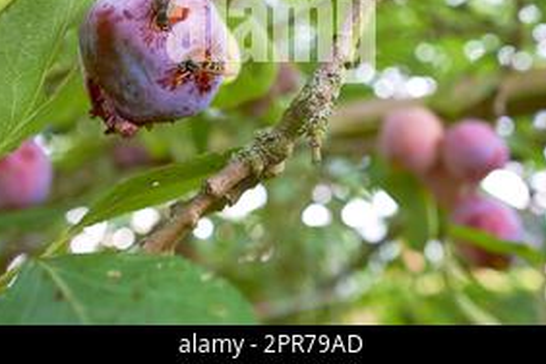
The span of the wasp at (196, 72) along its longest direction is 16 millimetres.
The straight-line distance between the plum with hole at (151, 53) and the wasp at (196, 72) is 14 millimetres.
